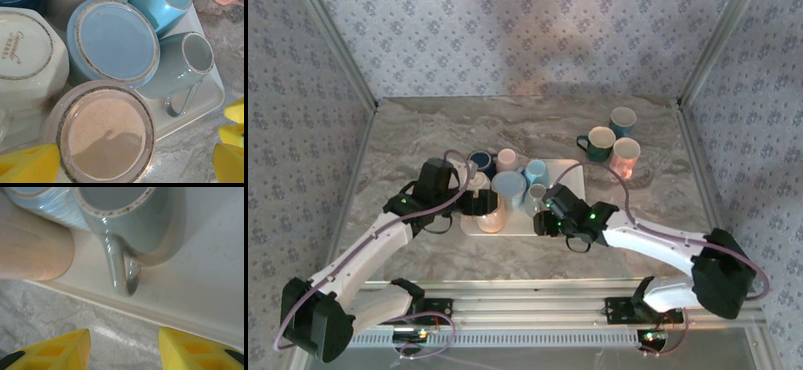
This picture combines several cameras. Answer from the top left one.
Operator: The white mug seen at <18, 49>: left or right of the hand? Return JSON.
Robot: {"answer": "left"}
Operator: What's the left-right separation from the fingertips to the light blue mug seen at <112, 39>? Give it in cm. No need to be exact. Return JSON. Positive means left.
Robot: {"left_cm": 2}
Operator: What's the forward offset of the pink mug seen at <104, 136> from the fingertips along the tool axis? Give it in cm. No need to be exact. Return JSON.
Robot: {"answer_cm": 3}
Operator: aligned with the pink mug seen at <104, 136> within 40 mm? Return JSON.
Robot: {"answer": true}
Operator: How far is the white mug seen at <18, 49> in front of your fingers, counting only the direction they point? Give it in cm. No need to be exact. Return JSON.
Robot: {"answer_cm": 5}
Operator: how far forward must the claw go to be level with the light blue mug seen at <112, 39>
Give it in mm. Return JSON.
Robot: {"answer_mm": 114}
